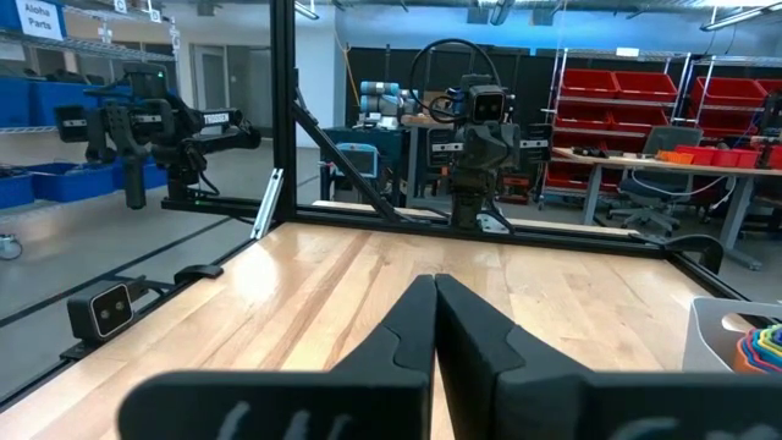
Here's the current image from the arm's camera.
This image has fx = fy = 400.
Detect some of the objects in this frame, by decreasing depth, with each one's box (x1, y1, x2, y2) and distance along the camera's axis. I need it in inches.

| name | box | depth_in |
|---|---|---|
| red storage bin | [561, 68, 618, 99] | 141.2 |
| red storage bin | [611, 109, 667, 134] | 141.2 |
| red storage bin | [613, 71, 677, 101] | 139.5 |
| red storage bin | [692, 77, 766, 108] | 137.4 |
| black office chair | [607, 126, 703, 236] | 135.4 |
| wooden desk | [554, 148, 782, 270] | 121.0 |
| blue storage bin | [27, 163, 115, 202] | 114.7 |
| red storage bin | [674, 145, 716, 165] | 110.8 |
| red storage bin | [711, 150, 739, 167] | 109.4 |
| blue storage bin | [0, 174, 34, 209] | 108.1 |
| red storage bin | [734, 149, 760, 169] | 107.9 |
| metal wire shelf | [0, 29, 175, 61] | 107.0 |
| blue storage bin | [0, 78, 32, 127] | 101.7 |
| wooden desk | [0, 224, 705, 440] | 19.8 |
| white plastic bin | [683, 297, 782, 372] | 14.4 |

